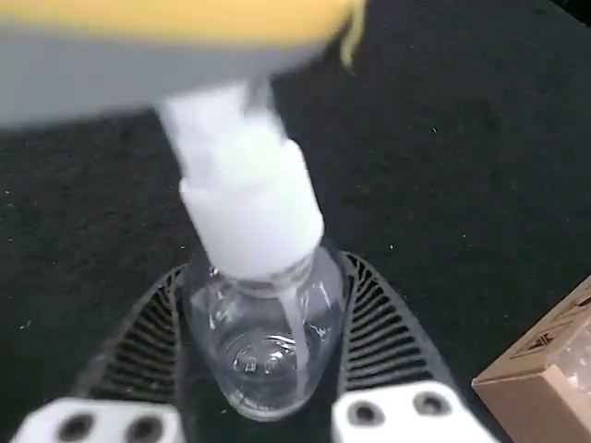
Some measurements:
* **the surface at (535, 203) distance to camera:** 0.25 m.
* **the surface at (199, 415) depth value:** 0.18 m.
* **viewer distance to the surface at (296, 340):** 0.11 m.
